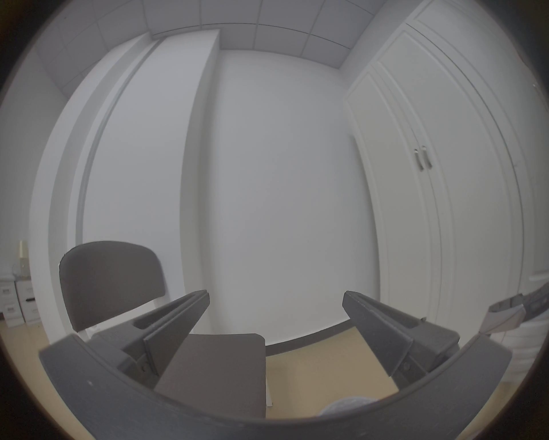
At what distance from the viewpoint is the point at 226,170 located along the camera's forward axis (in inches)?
34.57

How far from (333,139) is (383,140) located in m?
0.514

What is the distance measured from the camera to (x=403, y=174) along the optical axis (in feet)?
1.941

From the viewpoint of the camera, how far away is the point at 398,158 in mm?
607

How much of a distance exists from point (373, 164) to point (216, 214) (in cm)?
100.7

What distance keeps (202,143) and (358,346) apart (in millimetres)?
1700

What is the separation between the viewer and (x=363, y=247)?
1.029 m

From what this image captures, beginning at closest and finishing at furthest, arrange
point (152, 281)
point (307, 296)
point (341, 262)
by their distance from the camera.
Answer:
point (152, 281), point (307, 296), point (341, 262)

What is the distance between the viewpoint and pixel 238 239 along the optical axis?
0.839 meters

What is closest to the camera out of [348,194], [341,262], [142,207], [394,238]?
[142,207]

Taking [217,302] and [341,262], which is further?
[341,262]

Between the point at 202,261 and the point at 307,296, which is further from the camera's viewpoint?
the point at 307,296

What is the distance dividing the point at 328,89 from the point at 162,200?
1881 mm

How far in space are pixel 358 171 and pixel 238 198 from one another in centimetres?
101.0

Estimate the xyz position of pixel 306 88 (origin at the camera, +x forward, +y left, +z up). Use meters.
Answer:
(1.160, -0.318, 1.329)

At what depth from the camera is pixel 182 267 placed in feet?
1.680

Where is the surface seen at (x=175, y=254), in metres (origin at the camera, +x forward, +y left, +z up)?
(0.506, 0.385, -0.131)

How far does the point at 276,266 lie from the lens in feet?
2.840

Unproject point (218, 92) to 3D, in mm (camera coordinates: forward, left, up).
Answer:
(948, 466, 1067)

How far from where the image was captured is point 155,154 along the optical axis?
0.531m

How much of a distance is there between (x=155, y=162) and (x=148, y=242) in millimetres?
353

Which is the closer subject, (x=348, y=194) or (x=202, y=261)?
(x=202, y=261)

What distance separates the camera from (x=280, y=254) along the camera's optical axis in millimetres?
882
